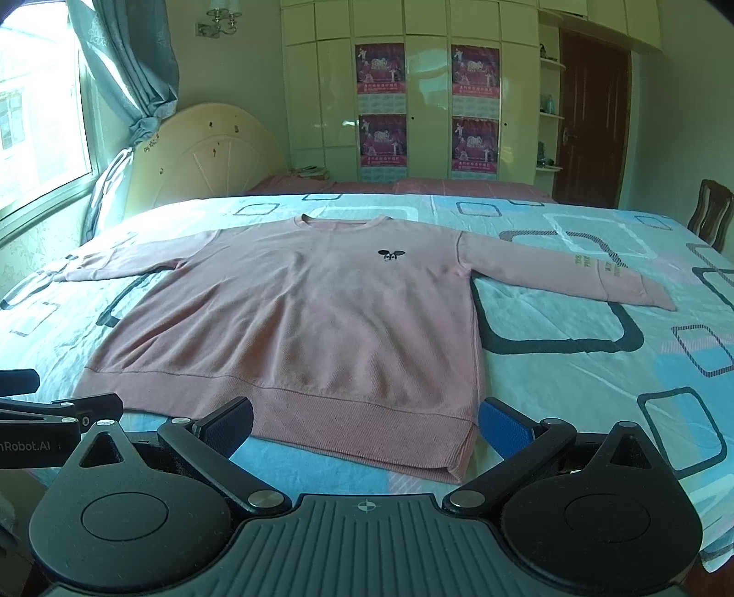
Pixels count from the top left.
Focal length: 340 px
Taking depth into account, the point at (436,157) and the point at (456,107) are 46cm apart.
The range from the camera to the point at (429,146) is 247cm.
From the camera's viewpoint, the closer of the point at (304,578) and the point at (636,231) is the point at (304,578).
